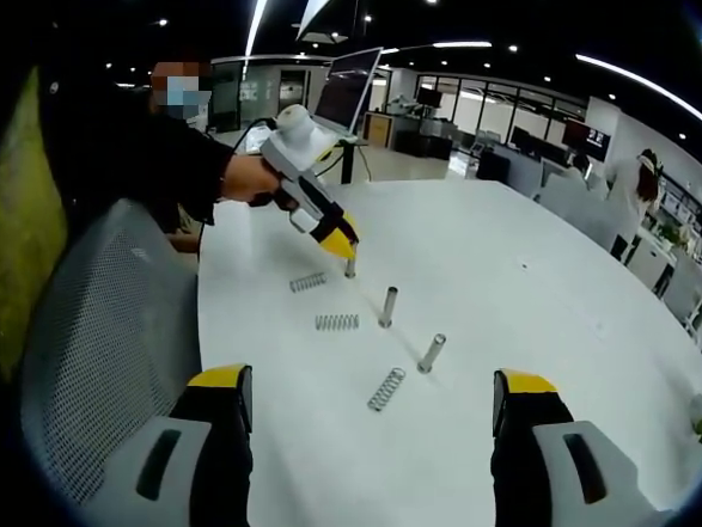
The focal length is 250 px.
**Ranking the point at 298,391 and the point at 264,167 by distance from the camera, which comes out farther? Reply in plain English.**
The point at 264,167 sits farther back.

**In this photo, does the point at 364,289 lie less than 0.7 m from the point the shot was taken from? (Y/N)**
Y

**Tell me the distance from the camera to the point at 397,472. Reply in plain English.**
Roughly 0.166 m.

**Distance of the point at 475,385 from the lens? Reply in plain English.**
The point at 475,385 sits about 0.240 m away.

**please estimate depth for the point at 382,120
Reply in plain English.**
4.356 m from the camera.

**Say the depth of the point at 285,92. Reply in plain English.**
4.557 m, roughly.

